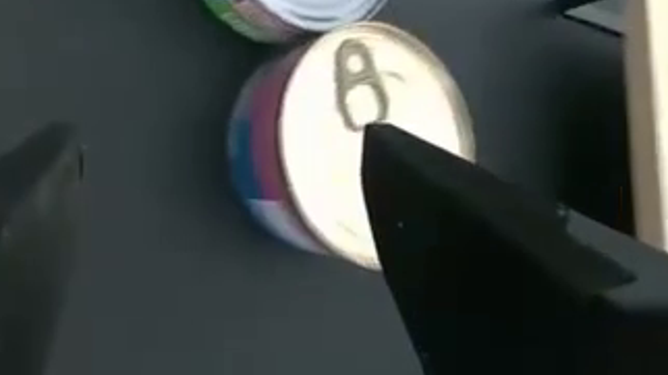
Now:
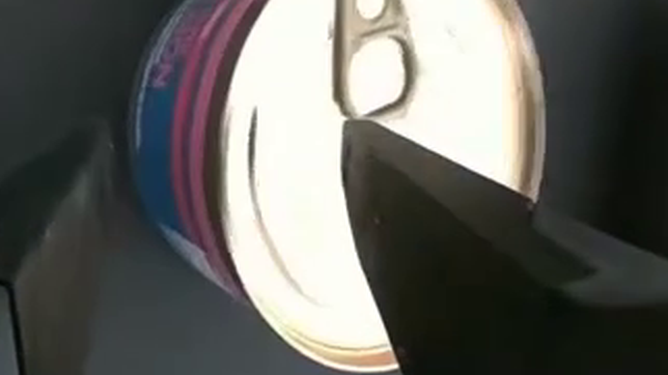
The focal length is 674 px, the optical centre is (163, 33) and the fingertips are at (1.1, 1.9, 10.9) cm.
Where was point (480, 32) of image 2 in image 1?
[419, 78]
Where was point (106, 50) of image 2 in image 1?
[212, 104]
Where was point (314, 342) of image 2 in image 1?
[357, 255]
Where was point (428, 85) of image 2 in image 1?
[394, 106]
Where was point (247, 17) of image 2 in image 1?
[288, 77]
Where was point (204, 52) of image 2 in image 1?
[266, 99]
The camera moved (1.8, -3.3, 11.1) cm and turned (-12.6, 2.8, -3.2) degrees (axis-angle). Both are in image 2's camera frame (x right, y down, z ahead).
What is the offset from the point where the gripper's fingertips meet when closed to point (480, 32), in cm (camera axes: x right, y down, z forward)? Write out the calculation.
In image 1: (419, 78)
Lens distortion: small
With the camera's turn undone = (419, 78) rotated by (12.6, -2.8, 3.2) degrees = (385, -57)
Shift in x = 385 − 480 = -95 px
Pixels from centre = 385 − 163 = 222 px
Depth = (focal length × move right − pixels from centre × move ahead) / shift = (674 × 1.8 − 222 × 11.1) / (-95) = (1213.2 − 2464.2) / (-95) = -1251 / (-95) = 13.2 cm
Right of the camera = (x − centre x) × depth / focal length = (480 − 163) × 13.2 / 674 = 6.2 cm
Down from the camera = (y − centre y) × depth / focal length = (32 − 33) × 13.2 / 674 = 0.0 cm
Offset = (right, down, depth) − fingertips = (6.2, 0.0, 13.2) − (1.1, 1.9, 10.9) = (5.1, -1.9, 2.3) cm
Between the fingers? no
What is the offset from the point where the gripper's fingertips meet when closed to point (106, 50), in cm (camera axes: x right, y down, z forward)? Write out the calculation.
In image 1: (212, 104)
Lens distortion: small
With the camera's turn undone = (212, 104) rotated by (12.6, -2.8, 3.2) degrees = (179, -43)
Shift in y = -43 − 50 = -93 px
Pixels from centre = -43 − 33 = -76 px
Depth = (focal length × move down − pixels from centre × move ahead) / shift = (674 × (-3.3) − (-76) × 11.1) / (-93) = (-2224.2 − (-843.6)) / (-93) = -1380.6 / (-93) = 14.8 cm
Right of the camera = (x − centre x) × depth / focal length = (106 − 163) × 14.8 / 674 = -1.3 cm
Down from the camera = (y − centre y) × depth / focal length = (50 − 33) × 14.8 / 674 = 0.4 cm
Offset = (right, down, depth) − fingertips = (-1.3, 0.4, 14.8) − (1.1, 1.9, 10.9) = (-2.4, -1.5, 3.9) cm
Between the fingers? no
